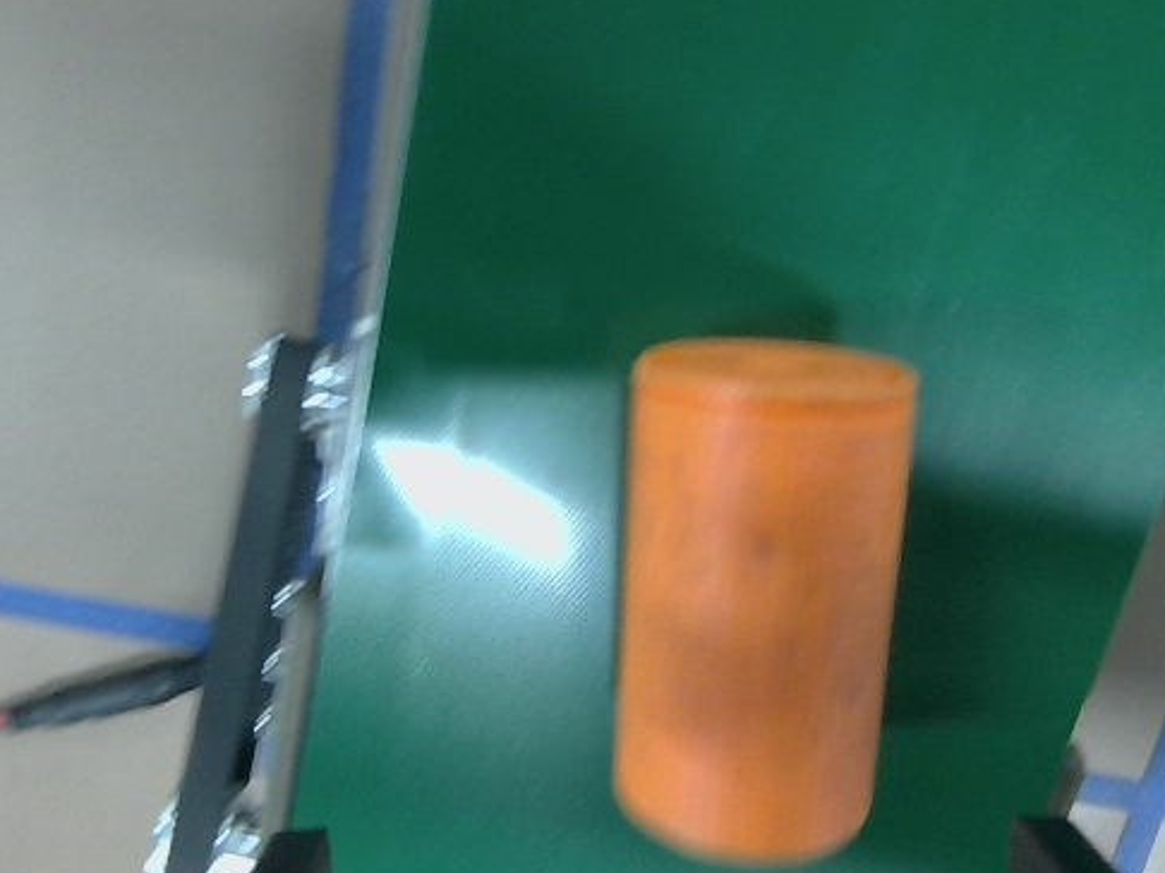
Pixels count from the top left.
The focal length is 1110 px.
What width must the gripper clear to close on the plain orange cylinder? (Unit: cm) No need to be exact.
5 cm

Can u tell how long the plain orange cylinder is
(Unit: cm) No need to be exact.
9 cm

